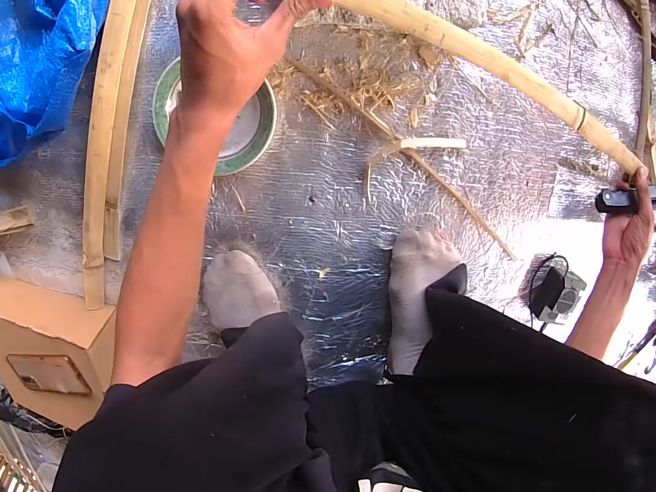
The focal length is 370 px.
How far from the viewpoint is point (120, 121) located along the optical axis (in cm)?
34.9

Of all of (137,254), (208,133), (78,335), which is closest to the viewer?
(208,133)

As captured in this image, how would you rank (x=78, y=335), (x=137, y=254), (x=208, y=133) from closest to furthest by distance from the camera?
1. (x=208, y=133)
2. (x=137, y=254)
3. (x=78, y=335)

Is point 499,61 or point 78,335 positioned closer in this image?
point 499,61

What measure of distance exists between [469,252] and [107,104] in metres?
0.468

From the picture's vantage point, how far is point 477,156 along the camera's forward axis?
0.394m

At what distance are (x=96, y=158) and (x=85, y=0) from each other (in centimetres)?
19.4

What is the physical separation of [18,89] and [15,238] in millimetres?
306

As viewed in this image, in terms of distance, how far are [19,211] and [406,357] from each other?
0.543m

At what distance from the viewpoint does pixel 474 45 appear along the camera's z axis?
257mm

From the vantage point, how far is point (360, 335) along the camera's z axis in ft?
1.681

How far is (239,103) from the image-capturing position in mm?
250

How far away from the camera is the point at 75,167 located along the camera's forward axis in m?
0.381

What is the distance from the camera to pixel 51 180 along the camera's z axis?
383mm

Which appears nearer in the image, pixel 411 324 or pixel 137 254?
pixel 137 254

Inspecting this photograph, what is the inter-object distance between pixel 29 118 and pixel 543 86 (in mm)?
480

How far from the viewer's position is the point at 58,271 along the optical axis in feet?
1.463

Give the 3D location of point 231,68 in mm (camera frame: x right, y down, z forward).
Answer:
(-64, -122, 226)

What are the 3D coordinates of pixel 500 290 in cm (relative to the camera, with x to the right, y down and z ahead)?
(24.8, 6.8, 48.4)

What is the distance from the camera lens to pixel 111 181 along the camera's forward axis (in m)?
0.381

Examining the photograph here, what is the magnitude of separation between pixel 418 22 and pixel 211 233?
0.323 m

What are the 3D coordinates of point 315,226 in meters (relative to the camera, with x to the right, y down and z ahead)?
(-0.015, -0.022, 0.423)
